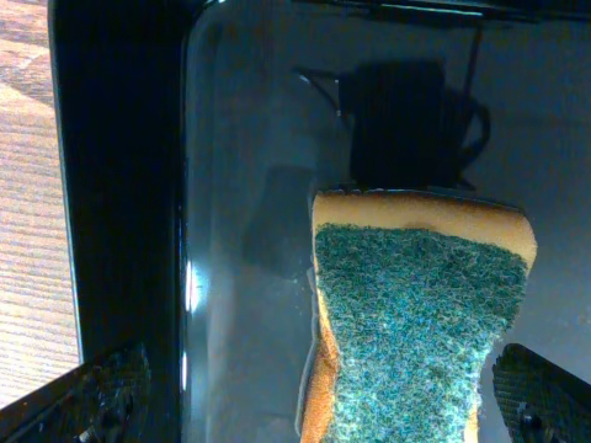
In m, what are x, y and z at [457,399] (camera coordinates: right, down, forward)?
(0.041, 0.045, 0.097)

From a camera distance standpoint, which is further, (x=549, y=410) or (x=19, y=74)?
(x=19, y=74)

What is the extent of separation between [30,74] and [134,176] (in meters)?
0.054

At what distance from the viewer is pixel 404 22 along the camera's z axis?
10.2 centimetres

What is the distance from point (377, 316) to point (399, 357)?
0.040ft

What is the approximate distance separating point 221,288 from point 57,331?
0.238 feet

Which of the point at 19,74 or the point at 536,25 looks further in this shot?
the point at 19,74

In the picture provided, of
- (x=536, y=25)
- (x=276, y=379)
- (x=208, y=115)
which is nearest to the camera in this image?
(x=536, y=25)

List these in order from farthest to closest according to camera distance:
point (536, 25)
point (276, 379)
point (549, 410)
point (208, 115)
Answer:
point (276, 379) > point (208, 115) > point (536, 25) > point (549, 410)

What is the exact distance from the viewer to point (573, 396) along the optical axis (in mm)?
64

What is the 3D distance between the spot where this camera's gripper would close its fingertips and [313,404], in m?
0.022

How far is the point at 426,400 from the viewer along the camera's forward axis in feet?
0.324

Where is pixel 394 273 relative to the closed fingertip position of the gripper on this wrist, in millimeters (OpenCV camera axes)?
(18, -21, -1)

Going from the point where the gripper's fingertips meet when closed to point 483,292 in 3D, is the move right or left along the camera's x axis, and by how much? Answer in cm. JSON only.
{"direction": "right", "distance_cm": 3.8}

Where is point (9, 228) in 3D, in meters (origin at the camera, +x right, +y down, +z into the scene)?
(-0.102, 0.002, 0.149)

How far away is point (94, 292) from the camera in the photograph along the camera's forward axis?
0.343 feet

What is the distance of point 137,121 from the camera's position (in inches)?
4.27

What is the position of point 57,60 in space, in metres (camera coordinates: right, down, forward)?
(-0.049, -0.033, 0.086)

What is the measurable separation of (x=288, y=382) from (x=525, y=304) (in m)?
0.084

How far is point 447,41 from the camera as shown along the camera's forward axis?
0.101m

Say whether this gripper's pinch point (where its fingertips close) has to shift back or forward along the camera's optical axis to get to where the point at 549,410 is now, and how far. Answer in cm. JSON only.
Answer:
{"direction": "back", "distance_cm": 2.4}

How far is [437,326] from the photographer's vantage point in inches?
3.70

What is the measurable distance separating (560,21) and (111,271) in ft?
0.434

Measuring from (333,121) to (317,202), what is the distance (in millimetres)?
28

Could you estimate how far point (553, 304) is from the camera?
11.6cm

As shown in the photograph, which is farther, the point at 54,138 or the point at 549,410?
the point at 54,138

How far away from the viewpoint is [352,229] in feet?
0.312
